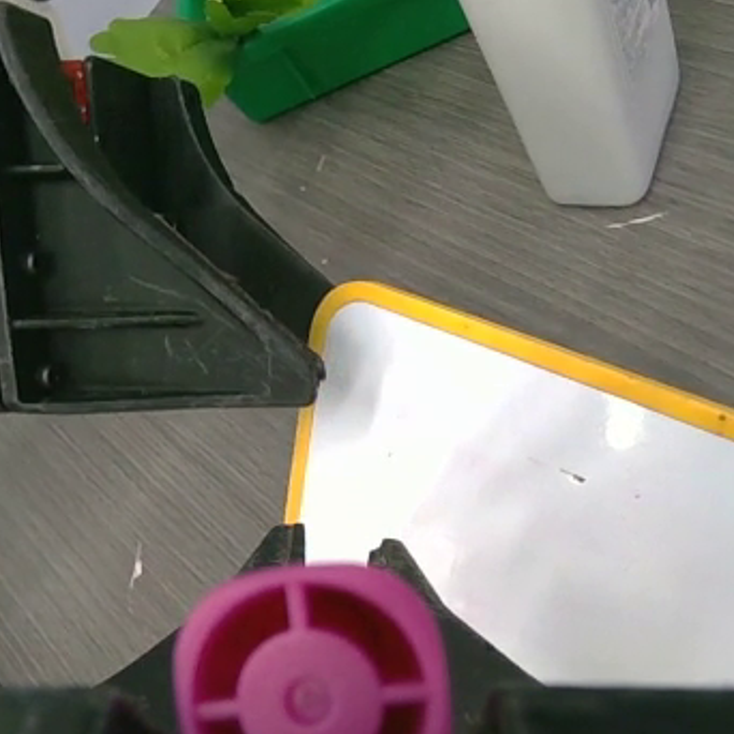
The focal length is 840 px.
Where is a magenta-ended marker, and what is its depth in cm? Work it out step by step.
Pixel: (312, 668)
Endpoints: (179, 716), (449, 716)
Span in the image = 449 - 179 = 270 px
True span ≈ 1.6 cm
Depth = focal length · true span / span in the image = 840 · 1.6 / 270 = 5.0 cm
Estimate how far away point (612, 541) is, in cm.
20.1
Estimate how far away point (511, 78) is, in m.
0.31
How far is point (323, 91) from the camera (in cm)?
47.9
